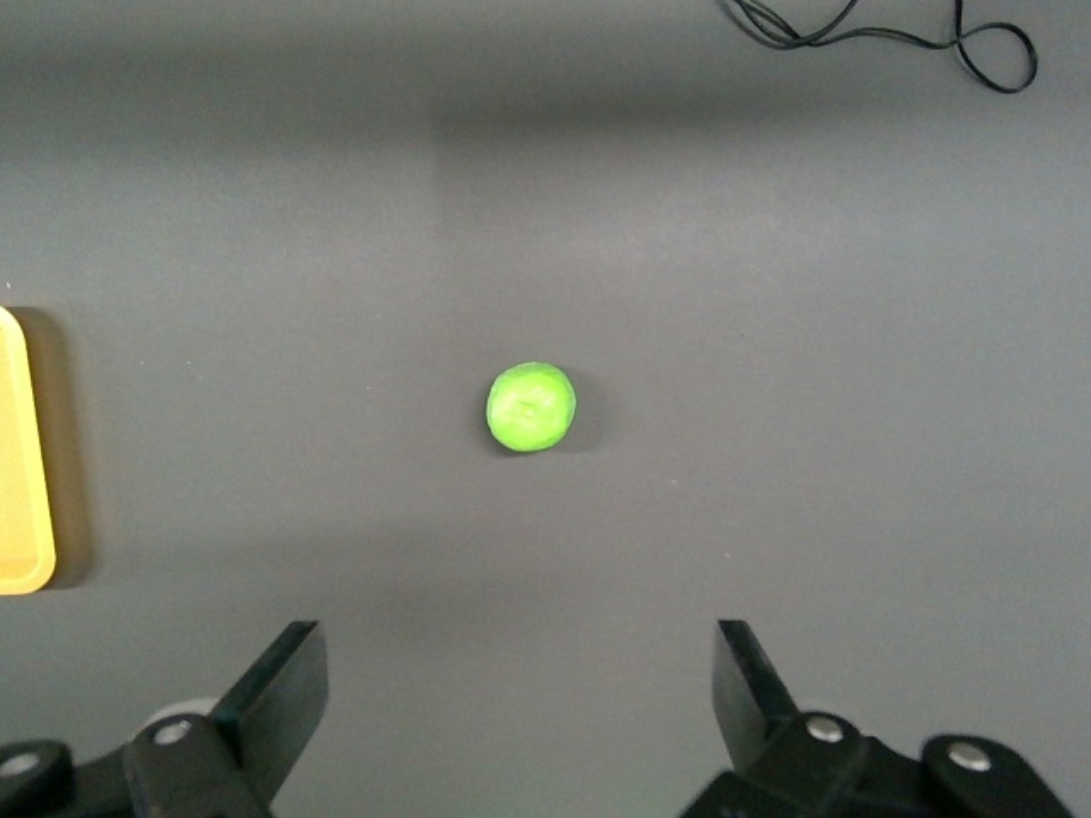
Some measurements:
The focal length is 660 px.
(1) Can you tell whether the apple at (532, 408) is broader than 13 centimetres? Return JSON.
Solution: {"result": false}
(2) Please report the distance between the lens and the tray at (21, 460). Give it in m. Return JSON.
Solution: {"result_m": 0.602}
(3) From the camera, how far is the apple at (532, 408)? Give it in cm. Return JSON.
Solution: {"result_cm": 52.0}
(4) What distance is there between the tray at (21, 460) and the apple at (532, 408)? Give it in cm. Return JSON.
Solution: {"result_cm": 48.3}
